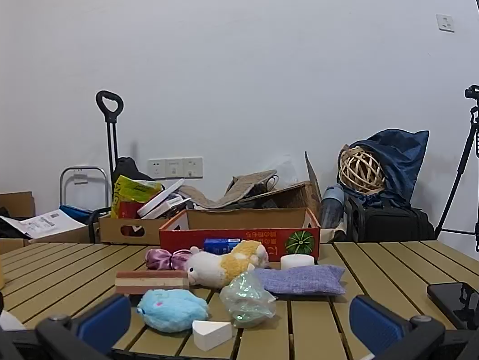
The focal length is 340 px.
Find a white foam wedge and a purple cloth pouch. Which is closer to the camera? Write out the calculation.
White foam wedge: pixel (212, 333), depth ≈ 33.8 cm
Purple cloth pouch: pixel (301, 279), depth ≈ 46.3 cm
Depths: 33.8 < 46.3
Answer: white foam wedge
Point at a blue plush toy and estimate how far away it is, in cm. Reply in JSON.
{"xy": [173, 309], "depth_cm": 36.9}
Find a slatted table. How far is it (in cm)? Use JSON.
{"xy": [385, 267], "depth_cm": 58.9}
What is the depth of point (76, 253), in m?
0.78
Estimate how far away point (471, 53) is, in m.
1.16
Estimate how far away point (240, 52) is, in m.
1.33
